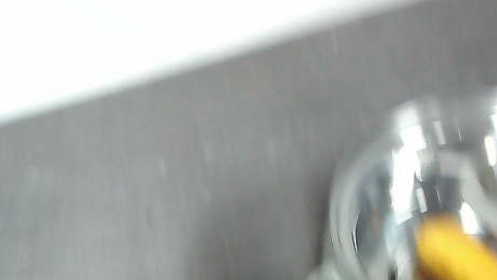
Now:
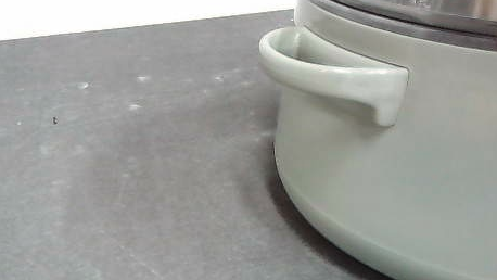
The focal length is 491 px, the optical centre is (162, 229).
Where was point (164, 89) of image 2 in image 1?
[224, 167]
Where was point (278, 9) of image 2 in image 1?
[317, 22]
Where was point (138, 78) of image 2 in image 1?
[201, 153]
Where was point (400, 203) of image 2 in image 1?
out of view
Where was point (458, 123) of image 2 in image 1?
out of view
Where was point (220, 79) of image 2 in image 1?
[269, 150]
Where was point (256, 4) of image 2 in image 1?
[295, 23]
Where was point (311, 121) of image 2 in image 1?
out of view
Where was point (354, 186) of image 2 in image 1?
out of view
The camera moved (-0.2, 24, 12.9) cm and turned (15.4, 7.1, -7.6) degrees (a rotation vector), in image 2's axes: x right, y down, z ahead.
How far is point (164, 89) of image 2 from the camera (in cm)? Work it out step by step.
Match in image 1: (224, 167)
Lens distortion: small
With the camera's turn undone = (224, 167) rotated by (-15.4, -7.1, 7.6) degrees = (162, 304)
Disparity in y = 304 − 89 = 215 px
Pixels from centre = 304 − 229 = 75 px
Depth = (focal length × move down − pixels from centre × move ahead) / disparity = (491 × 24 − 75 × 12.9) / 215 = (11784 − 967.5) / 215 = 10816.5 / 215 = 50.3 cm
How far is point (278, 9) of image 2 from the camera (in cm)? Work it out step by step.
Match in image 1: (317, 22)
Lens distortion: small
With the camera's turn undone = (317, 22) rotated by (-15.4, -7.1, 7.6) degrees = (259, 184)
Disparity in y = 184 − 9 = 175 px
Pixels from centre = 184 − 229 = -45 px
Depth = (focal length × move down − pixels from centre × move ahead) / disparity = (491 × 24 − (-45) × 12.9) / 175 = (11784 − (-580.5)) / 175 = 12364.5 / 175 = 70.7 cm
